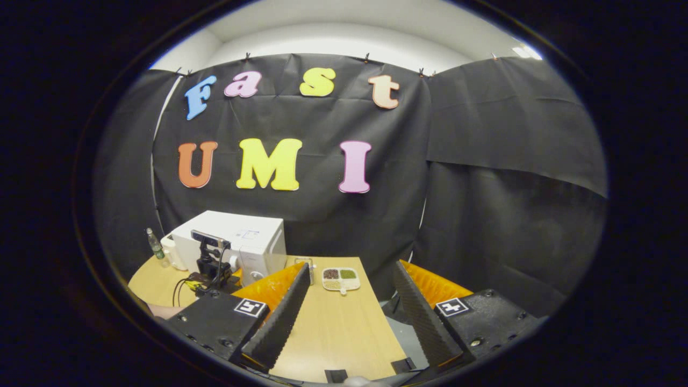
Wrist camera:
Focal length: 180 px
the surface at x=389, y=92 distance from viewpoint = 33.6 in.
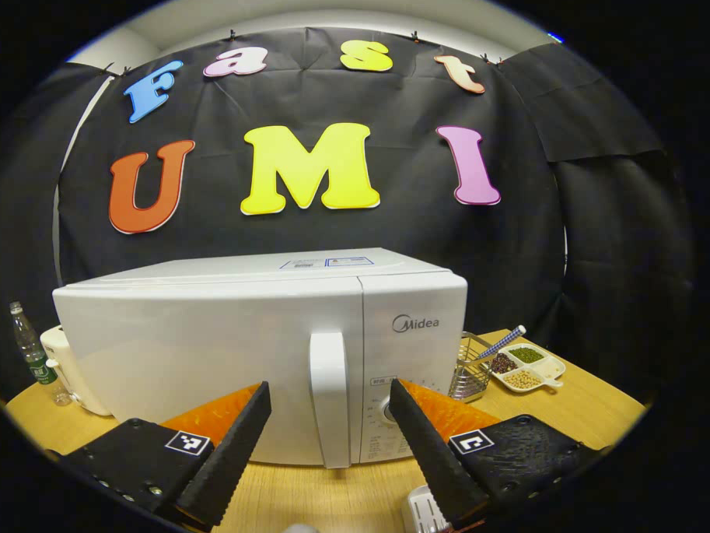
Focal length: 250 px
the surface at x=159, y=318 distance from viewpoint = 4.8 in.
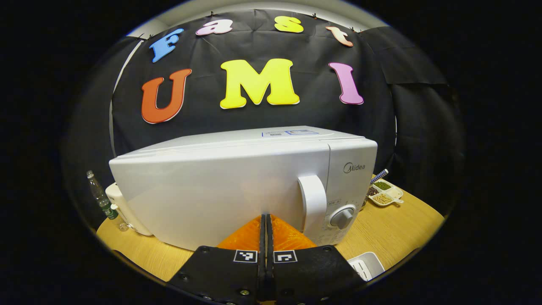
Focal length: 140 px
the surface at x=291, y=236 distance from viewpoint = 3.6 in.
